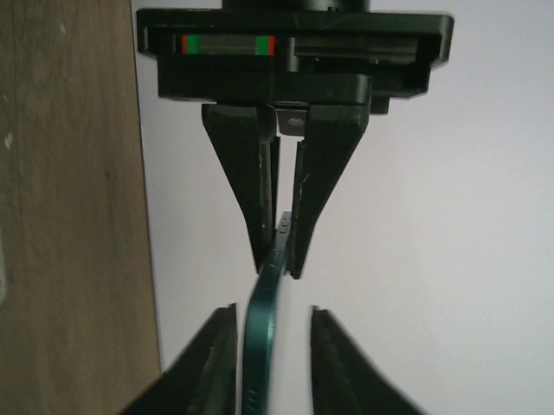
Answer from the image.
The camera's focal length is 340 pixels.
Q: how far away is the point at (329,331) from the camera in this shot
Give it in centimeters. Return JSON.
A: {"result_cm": 8.4}
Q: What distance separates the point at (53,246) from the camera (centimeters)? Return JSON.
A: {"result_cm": 32.9}
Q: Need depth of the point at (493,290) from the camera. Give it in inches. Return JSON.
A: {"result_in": 18.7}
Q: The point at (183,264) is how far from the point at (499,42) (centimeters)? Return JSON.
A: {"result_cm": 61.1}
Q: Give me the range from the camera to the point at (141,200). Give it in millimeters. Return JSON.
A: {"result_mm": 521}
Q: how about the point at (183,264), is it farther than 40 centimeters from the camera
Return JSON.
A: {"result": true}
